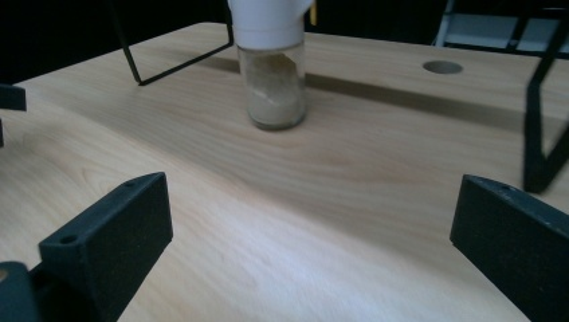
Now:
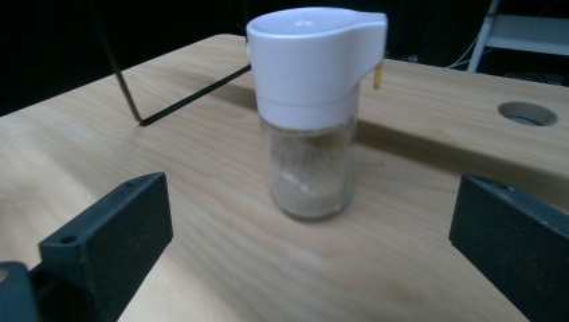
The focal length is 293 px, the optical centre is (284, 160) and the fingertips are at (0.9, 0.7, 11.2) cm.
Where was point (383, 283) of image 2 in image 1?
[324, 157]
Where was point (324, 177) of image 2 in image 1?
[283, 93]
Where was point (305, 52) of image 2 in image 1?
out of view
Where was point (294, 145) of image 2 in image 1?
[262, 64]
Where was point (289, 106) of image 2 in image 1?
[256, 31]
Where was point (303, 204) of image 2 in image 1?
[270, 113]
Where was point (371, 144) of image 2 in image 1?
[323, 88]
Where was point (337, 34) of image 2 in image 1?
out of view
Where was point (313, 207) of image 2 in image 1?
[277, 115]
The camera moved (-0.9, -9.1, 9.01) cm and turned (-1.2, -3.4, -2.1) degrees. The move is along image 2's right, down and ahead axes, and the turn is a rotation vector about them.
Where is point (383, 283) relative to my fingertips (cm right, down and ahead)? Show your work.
Match in image 1: (324, 157)
Lens distortion: small
Without the rotation = (324, 157) rotated by (1.2, 3.4, 2.1) degrees = (342, 153)
Parallax in y = 153 − 283 = -130 px
Pixels from centre = 153 − 160 = -7 px
Depth = (focal length × move down − pixels from centre × move ahead) ÷ parallax = (293 × (-9.1) − (-7) × 9.01) ÷ (-130) = (-2666.3 − (-63.07)) ÷ (-130) = -2603.23 ÷ (-130) = 20.0 cm
Right of the camera = (x − centre x) × depth ÷ focal length = (383 − 284) × 20.0 ÷ 293 = 6.8 cm
Down from the camera = (y − centre y) × depth ÷ focal length = (283 − 160) × 20.0 ÷ 293 = 8.4 cm
From the fingertips = (right, down, depth) − fingertips = (6.8, 8.4, 20.0) − (0.9, 0.7, 11.2) = (5.9, 7.7, 8.8) cm
If I closed now, would that point be between the fingertips? no
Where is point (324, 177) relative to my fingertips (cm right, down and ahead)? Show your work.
Match in image 1: (283, 93)
Lens distortion: small
Without the rotation = (283, 93) rotated by (1.2, 3.4, 2.1) degrees = (303, 87)
Parallax in y = 87 − 177 = -90 px
Pixels from centre = 87 − 160 = -73 px
Depth = (focal length × move down − pixels from centre × move ahead) ÷ parallax = (293 × (-9.1) − (-73) × 9.01) ÷ (-90) = (-2666.3 − (-657.73)) ÷ (-90) = -2008.57 ÷ (-90) = 22.3 cm
Right of the camera = (x − centre x) × depth ÷ focal length = (324 − 284) × 22.3 ÷ 293 = 3.0 cm
Down from the camera = (y − centre y) × depth ÷ focal length = (177 − 160) × 22.3 ÷ 293 = 1.3 cm
From the fingertips = (right, down, depth) − fingertips = (3.0, 1.3, 22.3) − (0.9, 0.7, 11.2) = (2.1, 0.6, 11.1) cm
If I closed now, would that point be between the fingertips? no
